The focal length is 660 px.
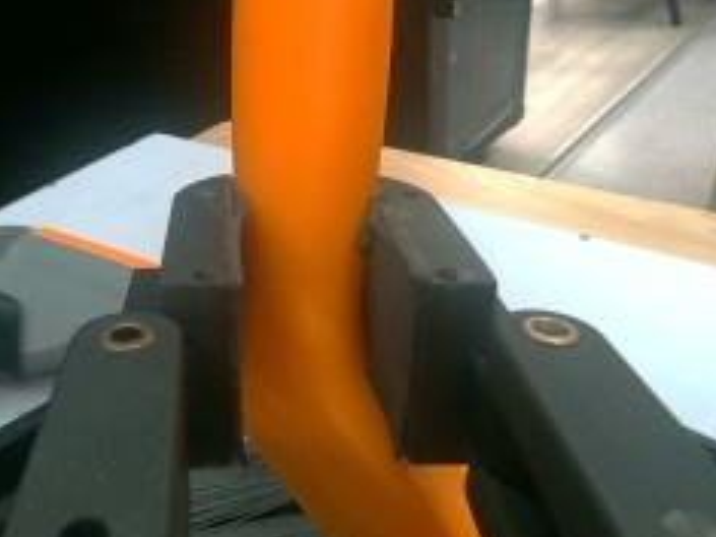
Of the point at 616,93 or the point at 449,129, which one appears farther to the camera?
the point at 616,93

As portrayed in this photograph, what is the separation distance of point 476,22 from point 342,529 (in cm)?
191.0

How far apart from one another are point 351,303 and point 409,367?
0.018 m

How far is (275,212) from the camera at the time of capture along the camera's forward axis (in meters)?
0.095

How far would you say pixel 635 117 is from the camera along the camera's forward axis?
2297 millimetres

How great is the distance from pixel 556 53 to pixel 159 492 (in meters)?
3.162

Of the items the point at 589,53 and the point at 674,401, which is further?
the point at 589,53

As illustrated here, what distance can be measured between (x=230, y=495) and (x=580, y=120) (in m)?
2.270

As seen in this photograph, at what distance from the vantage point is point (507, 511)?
0.076m

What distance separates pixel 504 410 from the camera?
75 mm

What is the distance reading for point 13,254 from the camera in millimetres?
434

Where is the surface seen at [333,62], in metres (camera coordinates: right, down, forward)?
(-0.004, -0.028, 0.090)

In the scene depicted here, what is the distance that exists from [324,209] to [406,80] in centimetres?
157.5

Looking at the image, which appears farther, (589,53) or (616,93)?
(589,53)

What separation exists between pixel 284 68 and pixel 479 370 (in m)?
0.047

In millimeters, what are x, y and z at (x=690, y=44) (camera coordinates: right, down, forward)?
(1327, -915, 2898)

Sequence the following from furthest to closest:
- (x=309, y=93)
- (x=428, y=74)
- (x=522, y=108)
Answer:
(x=522, y=108)
(x=428, y=74)
(x=309, y=93)

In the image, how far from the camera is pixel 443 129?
5.767 ft

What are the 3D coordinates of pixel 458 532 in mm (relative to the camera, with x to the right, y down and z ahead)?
(13, 36, 96)

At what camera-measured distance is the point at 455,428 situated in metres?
0.086

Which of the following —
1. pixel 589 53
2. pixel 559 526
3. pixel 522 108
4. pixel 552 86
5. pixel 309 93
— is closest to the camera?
pixel 559 526

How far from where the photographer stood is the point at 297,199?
0.094 metres

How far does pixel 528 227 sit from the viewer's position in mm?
445
